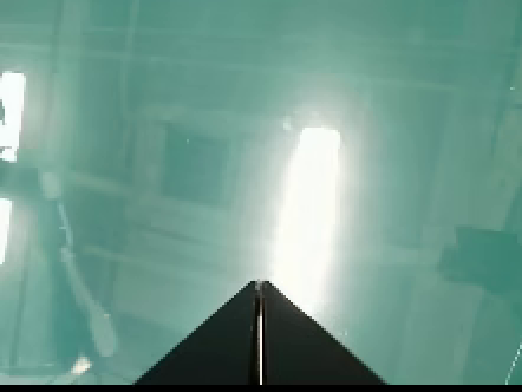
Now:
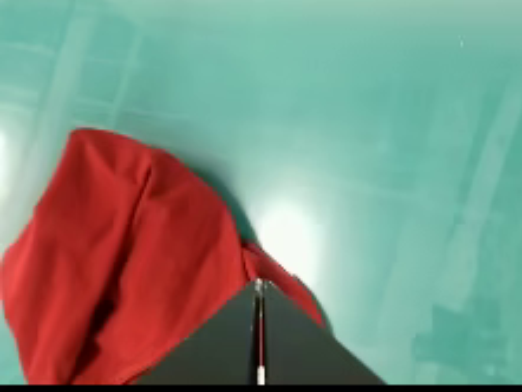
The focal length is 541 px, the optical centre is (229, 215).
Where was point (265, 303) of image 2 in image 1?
on the gripper
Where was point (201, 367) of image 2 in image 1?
on the gripper
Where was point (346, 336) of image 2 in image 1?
[364, 211]
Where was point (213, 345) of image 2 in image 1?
on the gripper
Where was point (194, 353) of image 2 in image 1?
on the gripper
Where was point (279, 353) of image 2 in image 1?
on the gripper
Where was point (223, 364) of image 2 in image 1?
on the gripper
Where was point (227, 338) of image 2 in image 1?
on the gripper
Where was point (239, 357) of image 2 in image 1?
on the gripper
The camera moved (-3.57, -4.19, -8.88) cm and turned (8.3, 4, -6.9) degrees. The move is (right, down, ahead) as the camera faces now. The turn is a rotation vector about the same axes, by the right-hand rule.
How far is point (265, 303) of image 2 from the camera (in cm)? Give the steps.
In image 1: it moves with the camera, so can't triangulate
Depth: about 15.0 cm
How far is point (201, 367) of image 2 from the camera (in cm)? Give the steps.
In image 1: it moves with the camera, so can't triangulate
Depth: about 11.1 cm
